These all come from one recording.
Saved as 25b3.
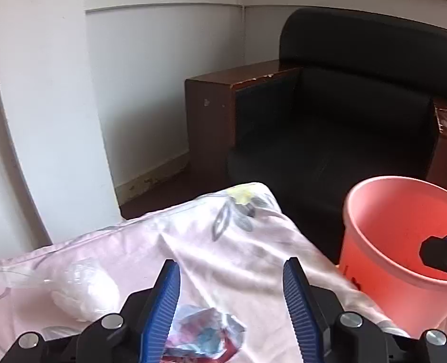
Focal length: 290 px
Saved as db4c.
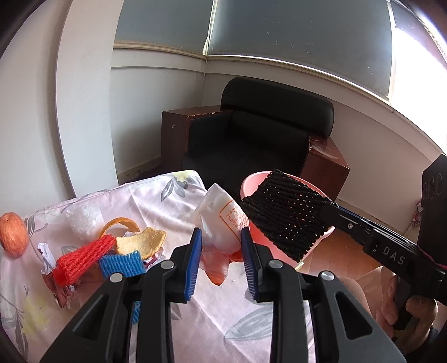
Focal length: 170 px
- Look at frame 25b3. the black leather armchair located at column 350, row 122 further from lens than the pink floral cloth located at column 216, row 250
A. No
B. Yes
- B
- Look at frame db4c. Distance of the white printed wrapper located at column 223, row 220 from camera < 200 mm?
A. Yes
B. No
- A
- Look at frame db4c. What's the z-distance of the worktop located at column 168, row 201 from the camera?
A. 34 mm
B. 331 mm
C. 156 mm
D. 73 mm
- B
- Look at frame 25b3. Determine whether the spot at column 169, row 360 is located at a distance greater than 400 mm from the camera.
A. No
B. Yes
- A
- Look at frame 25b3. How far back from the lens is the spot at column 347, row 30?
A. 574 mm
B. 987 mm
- B
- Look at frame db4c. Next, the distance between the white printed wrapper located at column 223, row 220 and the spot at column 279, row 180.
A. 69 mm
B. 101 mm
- B
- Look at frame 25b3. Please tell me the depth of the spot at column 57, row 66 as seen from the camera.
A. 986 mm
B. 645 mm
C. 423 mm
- B
